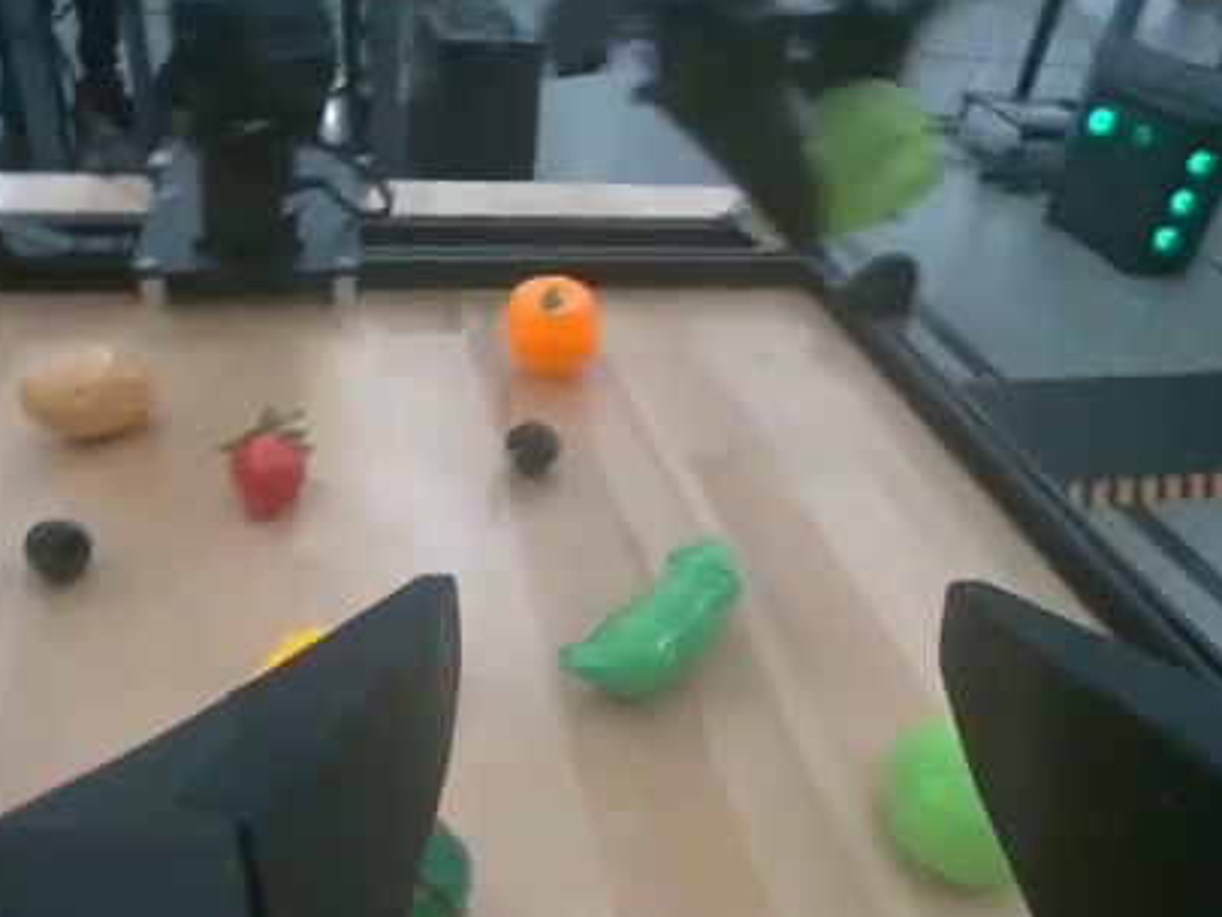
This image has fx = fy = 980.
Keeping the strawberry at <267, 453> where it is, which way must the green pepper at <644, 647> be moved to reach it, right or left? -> left
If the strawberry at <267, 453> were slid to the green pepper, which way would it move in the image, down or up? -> down
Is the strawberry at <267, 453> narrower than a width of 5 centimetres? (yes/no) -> Yes.
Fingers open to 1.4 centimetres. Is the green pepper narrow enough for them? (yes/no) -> No.
